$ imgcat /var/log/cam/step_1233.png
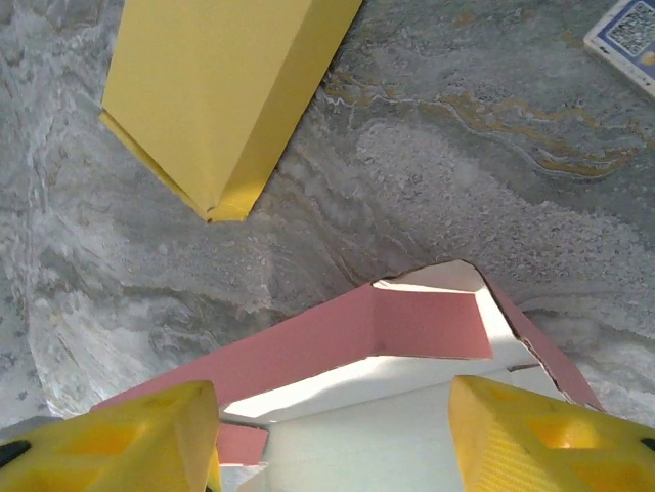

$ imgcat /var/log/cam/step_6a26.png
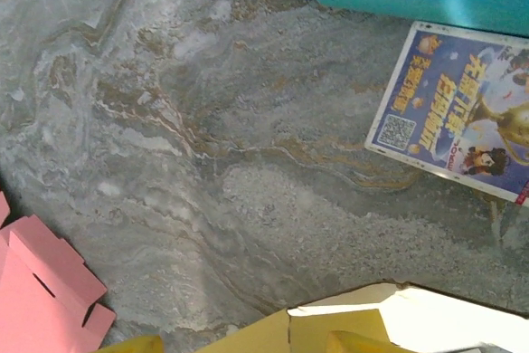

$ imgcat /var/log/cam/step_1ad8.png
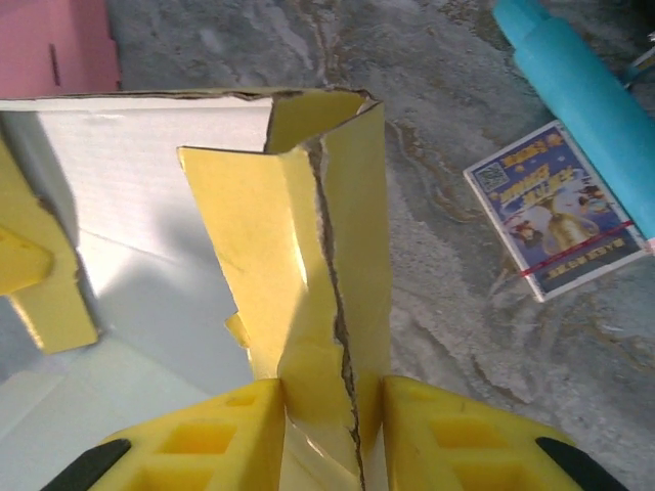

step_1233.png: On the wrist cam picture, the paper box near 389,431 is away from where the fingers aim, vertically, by 14.8 cm down.
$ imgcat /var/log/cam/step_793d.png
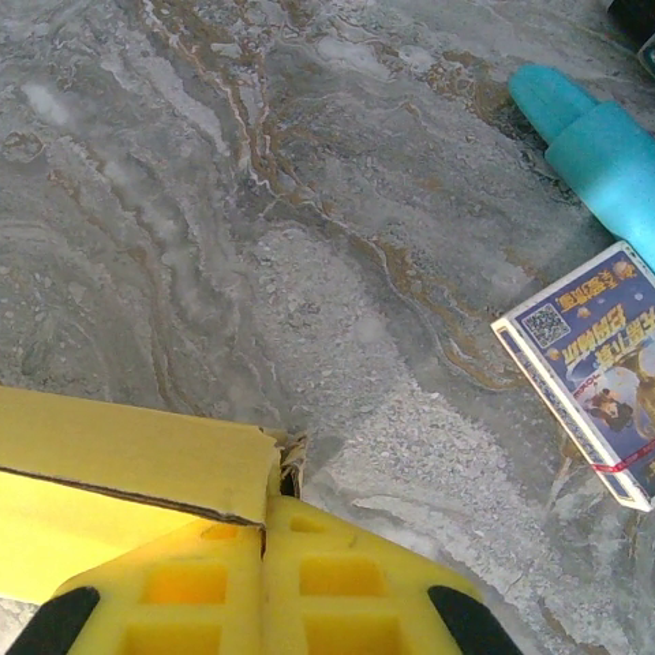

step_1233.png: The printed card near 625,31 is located 16.8 cm from the end effector's fingertips.
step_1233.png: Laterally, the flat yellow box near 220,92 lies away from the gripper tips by 6.4 cm left.
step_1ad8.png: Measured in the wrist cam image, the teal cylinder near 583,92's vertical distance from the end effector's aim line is 5.6 cm up.
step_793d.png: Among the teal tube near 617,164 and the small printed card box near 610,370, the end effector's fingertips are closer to the small printed card box.
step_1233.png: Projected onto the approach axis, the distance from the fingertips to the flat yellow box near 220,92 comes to 18.0 cm.
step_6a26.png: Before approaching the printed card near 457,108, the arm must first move 9.4 cm right and 5.0 cm up.
